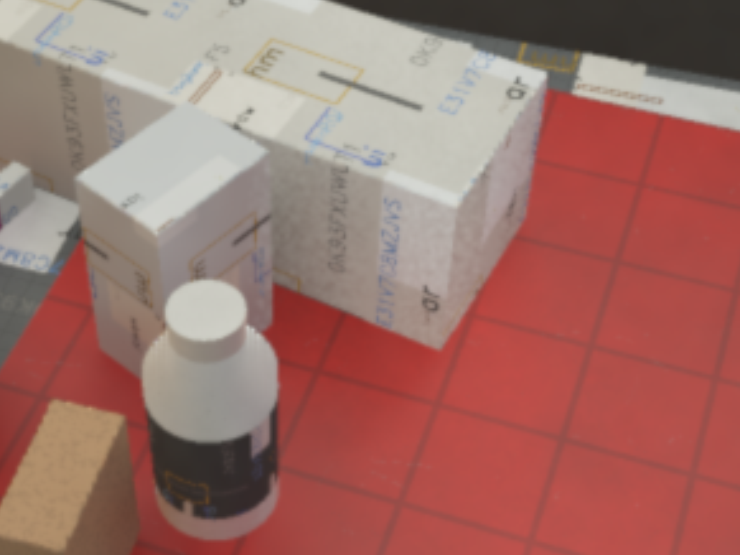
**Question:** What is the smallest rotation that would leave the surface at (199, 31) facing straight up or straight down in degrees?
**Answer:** 0

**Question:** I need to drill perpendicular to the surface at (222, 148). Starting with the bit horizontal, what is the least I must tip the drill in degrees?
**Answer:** 90

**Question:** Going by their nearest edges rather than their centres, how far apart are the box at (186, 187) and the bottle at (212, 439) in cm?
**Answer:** 2.3

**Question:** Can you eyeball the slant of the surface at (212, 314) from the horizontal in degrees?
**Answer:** 0

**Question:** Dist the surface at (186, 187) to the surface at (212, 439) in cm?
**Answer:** 10.6

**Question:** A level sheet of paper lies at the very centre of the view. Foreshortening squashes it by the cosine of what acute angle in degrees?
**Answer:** 43

